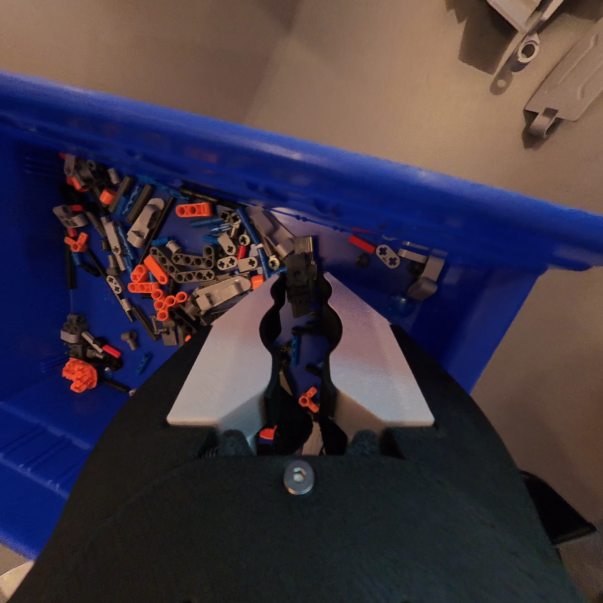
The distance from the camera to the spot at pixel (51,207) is 0.180 m.
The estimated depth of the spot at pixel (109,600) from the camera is 0.036 m.
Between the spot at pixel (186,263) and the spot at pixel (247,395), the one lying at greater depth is the spot at pixel (186,263).
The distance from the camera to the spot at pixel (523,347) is 0.145 m.
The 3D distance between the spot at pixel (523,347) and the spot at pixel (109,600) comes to 0.190 m.
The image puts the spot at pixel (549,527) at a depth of 0.163 m.
